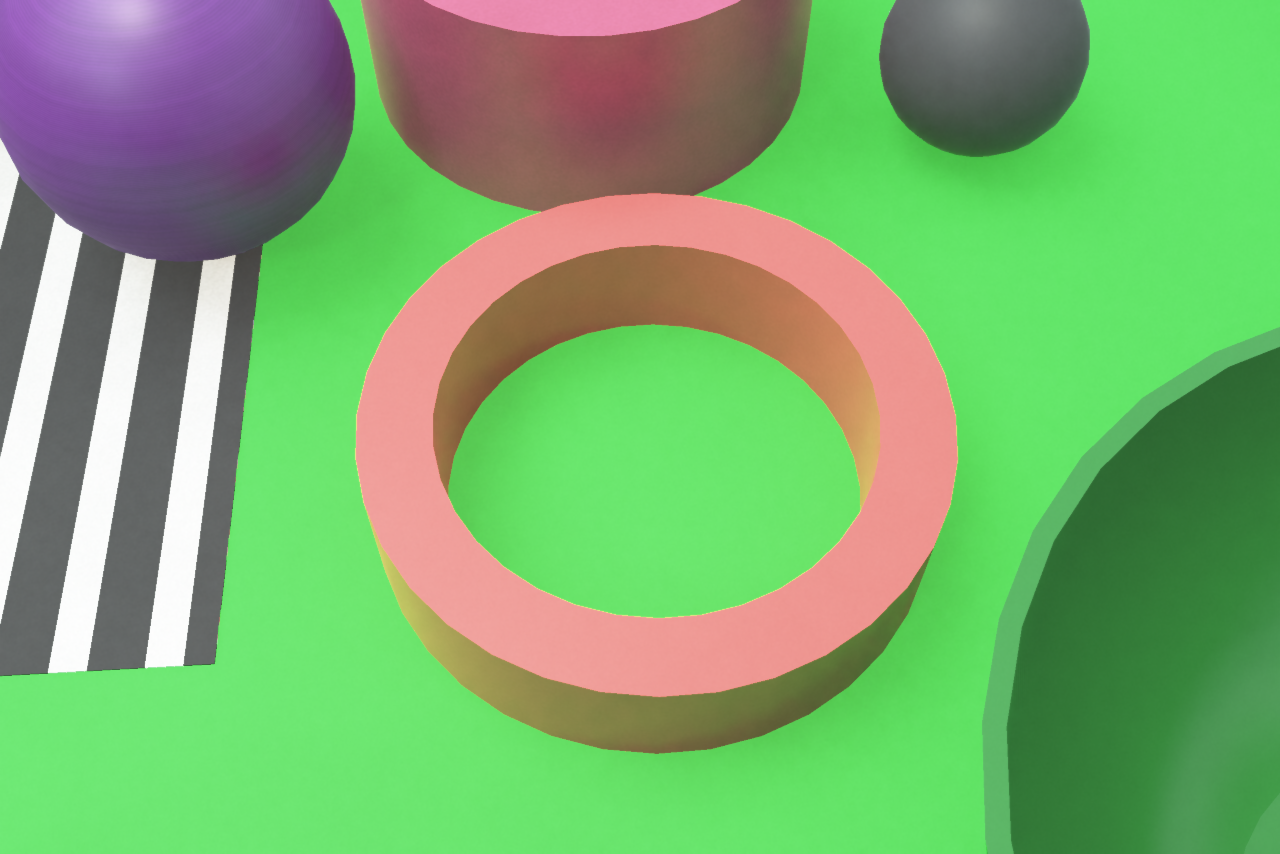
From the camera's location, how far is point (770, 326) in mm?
265

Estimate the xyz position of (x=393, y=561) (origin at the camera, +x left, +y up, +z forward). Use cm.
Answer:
(3.9, -2.1, 22.0)

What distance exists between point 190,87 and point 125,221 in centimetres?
2.9

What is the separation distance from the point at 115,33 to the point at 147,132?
17 mm

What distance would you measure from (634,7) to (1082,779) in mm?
155

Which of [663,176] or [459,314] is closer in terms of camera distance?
[459,314]

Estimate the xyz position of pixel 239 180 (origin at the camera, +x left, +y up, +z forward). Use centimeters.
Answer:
(7.1, 4.4, 24.6)

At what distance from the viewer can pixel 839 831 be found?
220mm

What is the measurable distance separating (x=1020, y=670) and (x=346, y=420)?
13.7 cm

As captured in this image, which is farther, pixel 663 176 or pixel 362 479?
pixel 663 176

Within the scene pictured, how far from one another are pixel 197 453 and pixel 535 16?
0.103m

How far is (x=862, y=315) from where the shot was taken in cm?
24.8

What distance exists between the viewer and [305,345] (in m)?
0.273

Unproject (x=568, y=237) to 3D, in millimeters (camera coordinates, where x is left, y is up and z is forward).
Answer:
(13, 35, 257)

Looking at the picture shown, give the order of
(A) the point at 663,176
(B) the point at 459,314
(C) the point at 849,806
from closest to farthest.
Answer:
(C) the point at 849,806 < (B) the point at 459,314 < (A) the point at 663,176

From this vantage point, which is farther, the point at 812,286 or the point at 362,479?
the point at 812,286

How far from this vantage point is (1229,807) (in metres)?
0.218

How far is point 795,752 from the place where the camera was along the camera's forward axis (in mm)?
228

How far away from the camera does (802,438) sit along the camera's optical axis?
262 millimetres

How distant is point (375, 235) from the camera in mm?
289

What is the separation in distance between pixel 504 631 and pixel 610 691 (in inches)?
0.75

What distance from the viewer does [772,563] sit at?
24.7 centimetres

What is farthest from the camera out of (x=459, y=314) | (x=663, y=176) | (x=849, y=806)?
(x=663, y=176)
